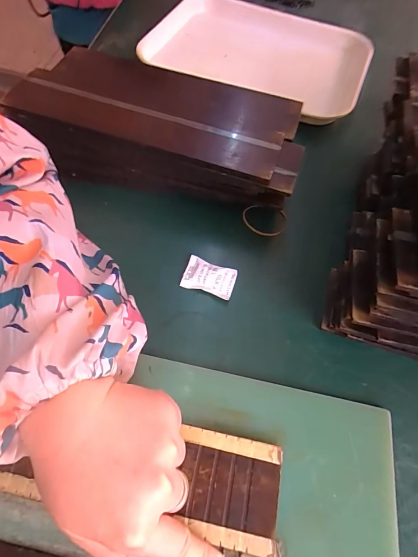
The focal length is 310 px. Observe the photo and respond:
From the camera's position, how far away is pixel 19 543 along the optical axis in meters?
0.198

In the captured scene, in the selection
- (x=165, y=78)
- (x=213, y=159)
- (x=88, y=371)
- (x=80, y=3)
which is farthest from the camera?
(x=80, y=3)

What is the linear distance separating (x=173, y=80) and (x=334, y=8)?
44.0cm

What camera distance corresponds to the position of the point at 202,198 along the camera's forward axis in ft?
1.056

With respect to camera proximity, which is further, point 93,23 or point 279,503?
point 93,23

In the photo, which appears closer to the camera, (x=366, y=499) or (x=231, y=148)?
(x=366, y=499)

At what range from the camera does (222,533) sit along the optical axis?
201 mm

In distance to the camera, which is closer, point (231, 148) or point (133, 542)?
point (133, 542)

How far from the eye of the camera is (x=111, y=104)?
12.10 inches

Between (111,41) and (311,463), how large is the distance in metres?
0.609

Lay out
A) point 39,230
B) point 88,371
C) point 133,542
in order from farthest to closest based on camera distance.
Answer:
point 39,230 → point 88,371 → point 133,542

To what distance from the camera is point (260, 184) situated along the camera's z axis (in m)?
0.280

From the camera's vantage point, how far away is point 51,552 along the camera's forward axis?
0.646 feet

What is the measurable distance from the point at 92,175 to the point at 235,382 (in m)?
0.256

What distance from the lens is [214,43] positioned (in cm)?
54.8

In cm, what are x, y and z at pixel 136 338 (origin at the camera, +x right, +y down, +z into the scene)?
(-4.9, 4.0, 21.0)

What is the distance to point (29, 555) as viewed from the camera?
7.72 inches

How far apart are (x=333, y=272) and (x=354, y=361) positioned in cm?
8.4

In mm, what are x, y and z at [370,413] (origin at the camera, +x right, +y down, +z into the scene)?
(125, 105, 243)

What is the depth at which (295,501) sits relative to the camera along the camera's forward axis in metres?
0.215

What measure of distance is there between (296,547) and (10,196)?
0.297 metres

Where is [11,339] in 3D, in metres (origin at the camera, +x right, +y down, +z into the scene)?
(-0.112, 0.035, 0.178)

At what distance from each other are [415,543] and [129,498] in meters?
0.197
